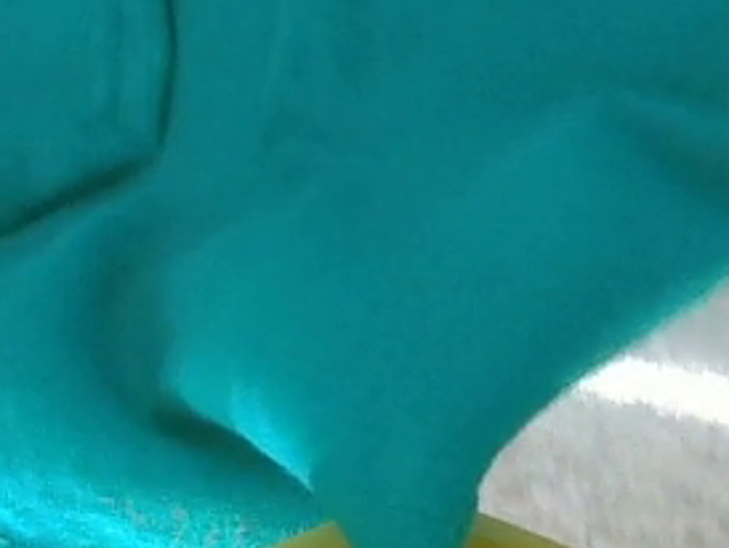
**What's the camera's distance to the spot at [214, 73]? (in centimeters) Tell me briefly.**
The depth of the spot at [214, 73] is 18.8 centimeters.

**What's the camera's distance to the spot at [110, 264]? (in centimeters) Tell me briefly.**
The depth of the spot at [110, 264] is 18.0 centimeters.

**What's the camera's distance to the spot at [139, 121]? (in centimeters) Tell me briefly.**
The depth of the spot at [139, 121] is 19.8 centimeters.

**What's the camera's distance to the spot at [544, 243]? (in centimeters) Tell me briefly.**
The depth of the spot at [544, 243] is 13.2 centimeters.

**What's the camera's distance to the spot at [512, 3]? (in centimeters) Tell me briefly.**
The depth of the spot at [512, 3] is 14.9 centimeters.

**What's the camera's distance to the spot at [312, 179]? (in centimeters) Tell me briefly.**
The depth of the spot at [312, 179] is 17.1 centimeters.

